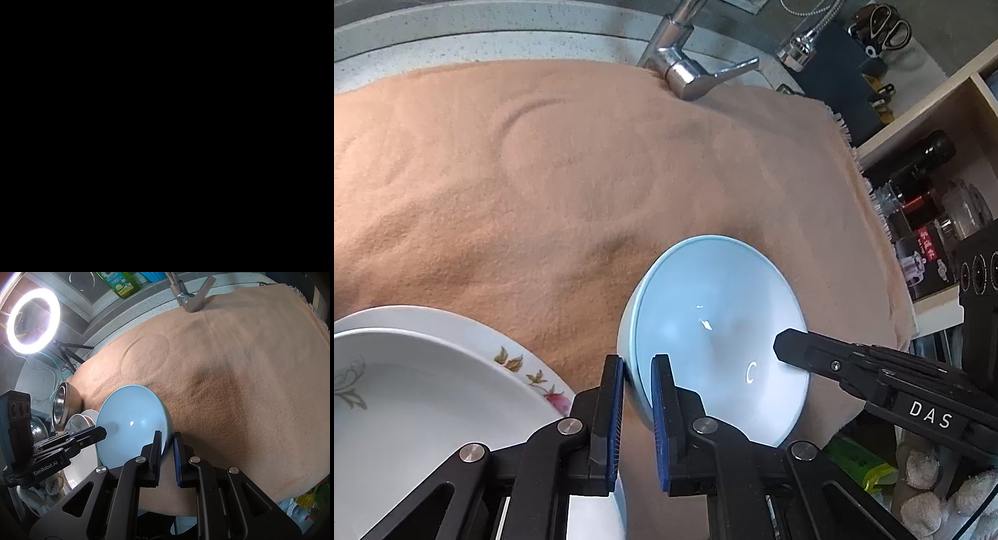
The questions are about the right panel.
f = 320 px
Which object has the greater depth, the tan cloth seen at (539, 186) or the chrome faucet seen at (688, 76)? -> The more distant is the chrome faucet.
What is the true 3D distance from the tan cloth seen at (539, 186) to the chrome faucet seen at (688, 76)? -> I'd say 19.8 centimetres.
which one closer to camera, the spot at pixel (781, 464) or the light blue bowl seen at (722, 331)? -> The spot at pixel (781, 464) sits closer.
Give an estimate of the distance between the spot at pixel (576, 9) and the light blue bowl seen at (722, 331). -> Around 43.1 centimetres.
Tell me which of the spot at pixel (433, 223) and the spot at pixel (622, 148) is more distant from the lens. -> It would be the spot at pixel (622, 148).
Based on this photo, what's the distance between the spot at pixel (609, 23) and the spot at pixel (714, 324)? -> 43.8 centimetres
Is it the case that the spot at pixel (576, 9) lies farther from the camera than the spot at pixel (714, 324)? -> Yes.
How far back from the lens is the spot at pixel (609, 23)? -> Estimated at 35.3 centimetres.
